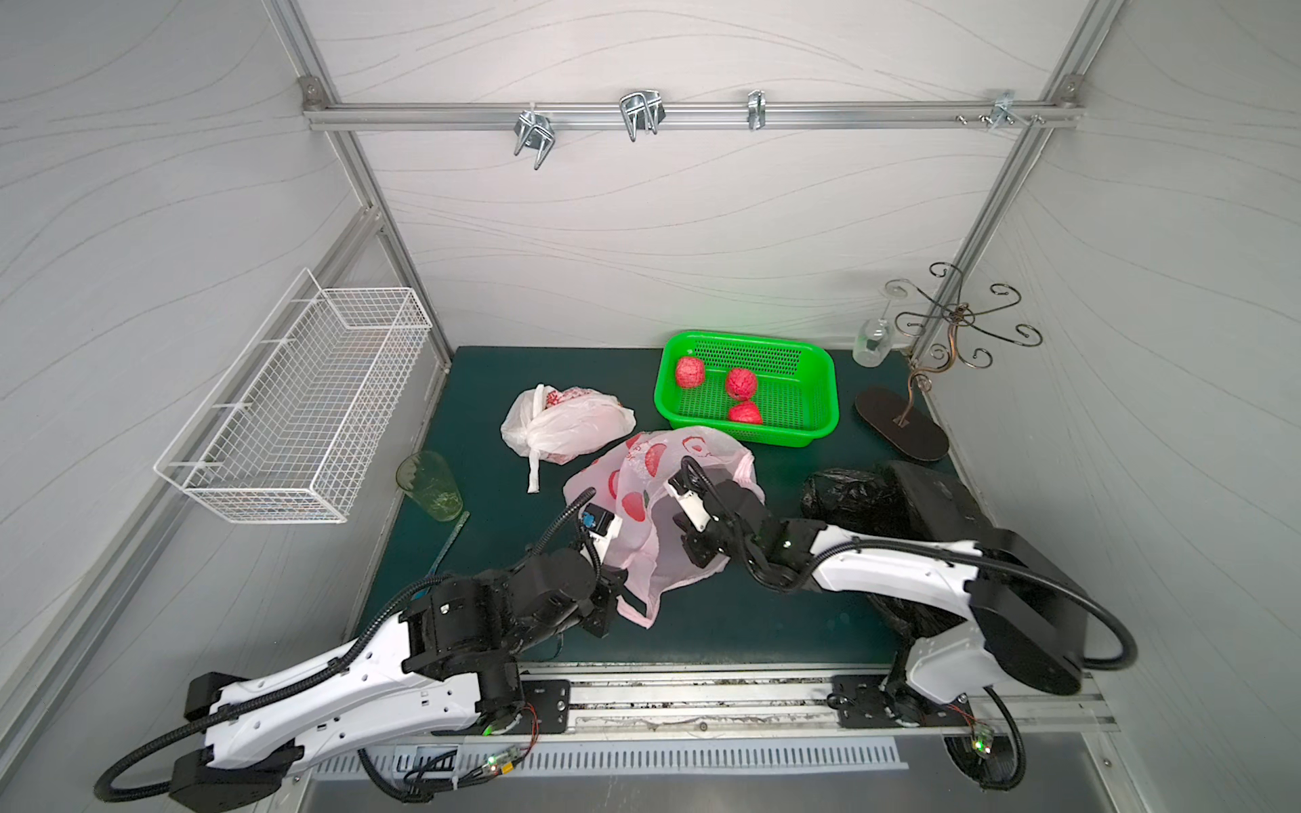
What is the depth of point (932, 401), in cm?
121.1
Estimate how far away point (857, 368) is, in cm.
100.7
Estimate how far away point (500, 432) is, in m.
0.98
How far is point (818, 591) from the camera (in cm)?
60.2
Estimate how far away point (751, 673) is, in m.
0.78
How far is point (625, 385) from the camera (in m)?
1.05
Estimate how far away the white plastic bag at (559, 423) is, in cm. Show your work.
Actual span ≈ 20.6 cm
Opposite edges: (514, 451), (604, 395)
Span in the image = sqrt((604 - 514)^2 + (451 - 395)^2) = 106 px
Focal length ≈ 500 px
Distance from the camera = focal length * actual span / span in the image = 500 * 20.6 / 106 = 97.2 cm
